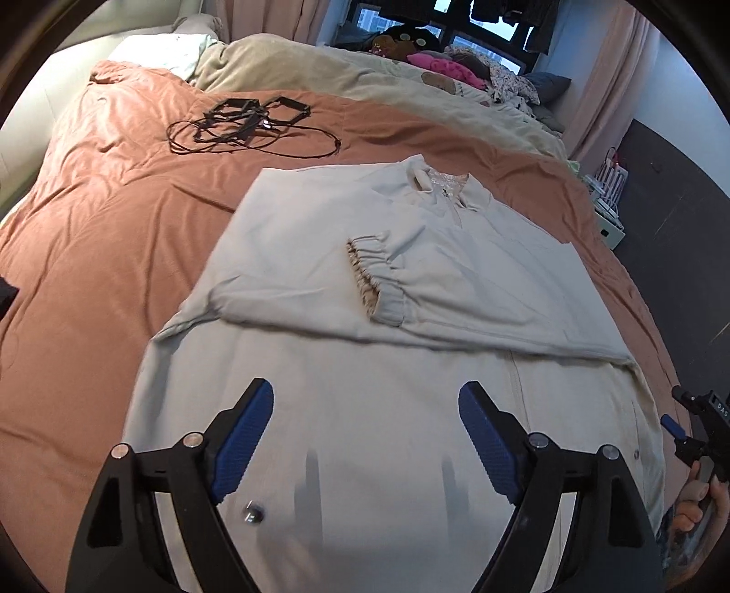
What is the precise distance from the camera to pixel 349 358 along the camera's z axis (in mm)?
224

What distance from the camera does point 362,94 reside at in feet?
2.332

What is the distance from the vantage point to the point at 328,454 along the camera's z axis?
0.170 m

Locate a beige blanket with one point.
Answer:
(319, 68)

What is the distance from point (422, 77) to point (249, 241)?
4.761 feet

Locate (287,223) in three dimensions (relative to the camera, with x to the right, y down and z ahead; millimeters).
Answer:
(-89, -103, 314)

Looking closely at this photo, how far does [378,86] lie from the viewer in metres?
0.721

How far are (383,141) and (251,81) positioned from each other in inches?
19.74

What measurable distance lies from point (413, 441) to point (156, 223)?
0.392 metres

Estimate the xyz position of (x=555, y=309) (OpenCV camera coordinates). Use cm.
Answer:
(27.1, -0.2, 32.7)

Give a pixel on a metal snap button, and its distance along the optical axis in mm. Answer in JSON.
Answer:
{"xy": [252, 512], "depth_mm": 132}

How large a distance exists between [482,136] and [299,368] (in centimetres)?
91.2

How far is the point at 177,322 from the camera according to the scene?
0.202 metres

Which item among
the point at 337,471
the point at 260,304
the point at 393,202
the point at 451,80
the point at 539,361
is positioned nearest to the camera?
the point at 337,471

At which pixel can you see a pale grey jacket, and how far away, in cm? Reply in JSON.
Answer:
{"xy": [346, 429], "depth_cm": 18.5}

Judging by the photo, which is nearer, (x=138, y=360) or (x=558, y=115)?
(x=138, y=360)

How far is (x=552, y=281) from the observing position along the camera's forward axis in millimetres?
386

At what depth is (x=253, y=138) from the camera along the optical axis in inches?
19.26

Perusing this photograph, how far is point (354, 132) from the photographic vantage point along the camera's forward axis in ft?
1.851

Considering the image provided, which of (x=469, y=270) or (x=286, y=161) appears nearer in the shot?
(x=469, y=270)
